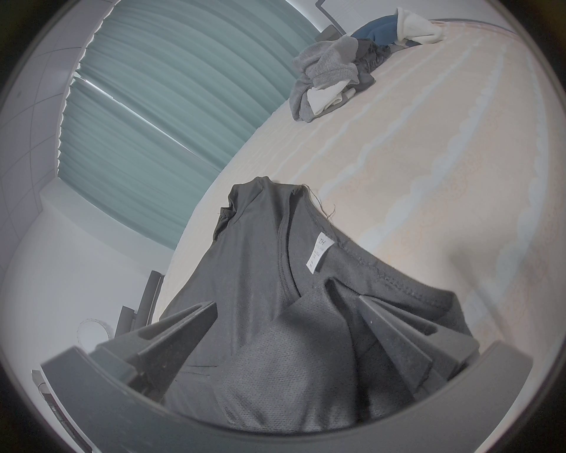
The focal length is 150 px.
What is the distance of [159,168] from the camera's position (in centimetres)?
137.5

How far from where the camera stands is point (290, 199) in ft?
0.62

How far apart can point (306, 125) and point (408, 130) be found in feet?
0.81

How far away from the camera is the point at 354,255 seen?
0.338ft

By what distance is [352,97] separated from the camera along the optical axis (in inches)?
9.09

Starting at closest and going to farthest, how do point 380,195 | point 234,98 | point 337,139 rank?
point 380,195 → point 337,139 → point 234,98

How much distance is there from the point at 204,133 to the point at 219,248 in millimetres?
1496

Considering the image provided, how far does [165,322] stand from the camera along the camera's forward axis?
54mm

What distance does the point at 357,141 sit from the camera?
16.2cm

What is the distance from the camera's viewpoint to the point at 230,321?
0.16 m

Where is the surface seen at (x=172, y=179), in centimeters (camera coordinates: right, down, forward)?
(-126.4, -54.3, 148.2)

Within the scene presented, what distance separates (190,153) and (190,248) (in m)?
1.27

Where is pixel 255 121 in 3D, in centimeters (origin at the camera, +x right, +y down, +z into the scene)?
(-25.5, -99.8, 125.9)

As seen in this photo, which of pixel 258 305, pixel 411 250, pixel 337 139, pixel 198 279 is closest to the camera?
pixel 411 250

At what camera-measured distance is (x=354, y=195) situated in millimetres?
132

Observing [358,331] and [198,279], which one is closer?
[358,331]

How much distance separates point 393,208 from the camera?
10.0 centimetres

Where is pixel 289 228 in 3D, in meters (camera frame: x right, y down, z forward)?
(0.008, 0.002, 0.173)

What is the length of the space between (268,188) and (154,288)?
249.6 centimetres

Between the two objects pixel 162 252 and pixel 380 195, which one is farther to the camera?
pixel 162 252

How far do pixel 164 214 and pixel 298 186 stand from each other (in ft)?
7.52

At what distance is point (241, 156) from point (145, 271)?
2.37 m

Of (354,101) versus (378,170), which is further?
(354,101)
